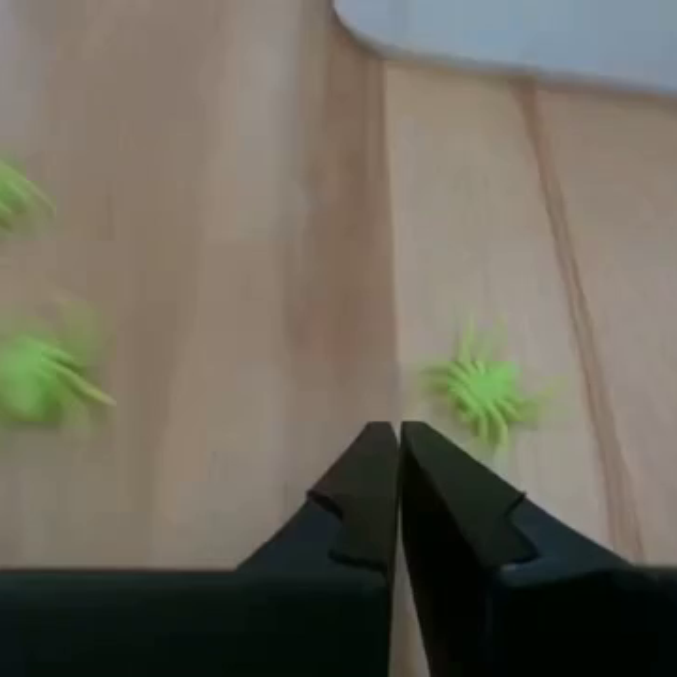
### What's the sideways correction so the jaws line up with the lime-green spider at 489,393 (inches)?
Right 0.9 inches

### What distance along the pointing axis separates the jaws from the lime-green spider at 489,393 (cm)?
Roughly 2.4 centimeters

